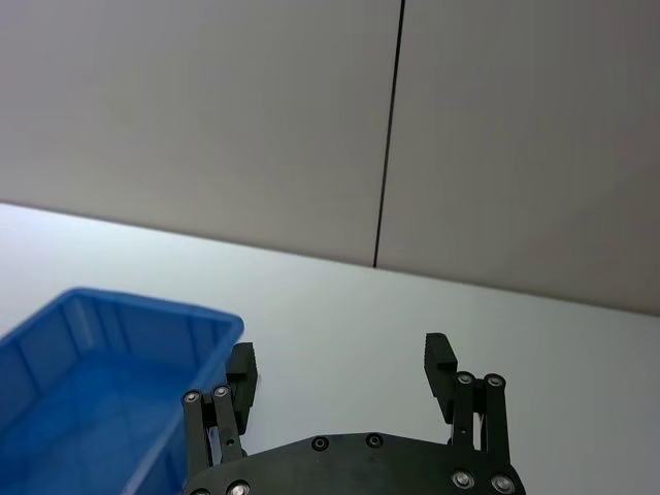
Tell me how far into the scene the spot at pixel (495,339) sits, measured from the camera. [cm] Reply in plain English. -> In this image, the depth of the spot at pixel (495,339) is roughly 45.3 cm.
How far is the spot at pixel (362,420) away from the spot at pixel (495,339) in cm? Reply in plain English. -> Measured point to point, the spot at pixel (362,420) and the spot at pixel (495,339) are 19.1 cm apart.
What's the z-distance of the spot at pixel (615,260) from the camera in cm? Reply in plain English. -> In this image, the depth of the spot at pixel (615,260) is roughly 48.6 cm.
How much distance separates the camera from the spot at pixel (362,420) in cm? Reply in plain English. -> The range from the camera to the spot at pixel (362,420) is 35.6 cm.
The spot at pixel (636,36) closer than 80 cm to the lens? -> Yes.
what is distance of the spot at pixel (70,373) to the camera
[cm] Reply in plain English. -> The z-distance from the camera to the spot at pixel (70,373) is 37.7 cm.
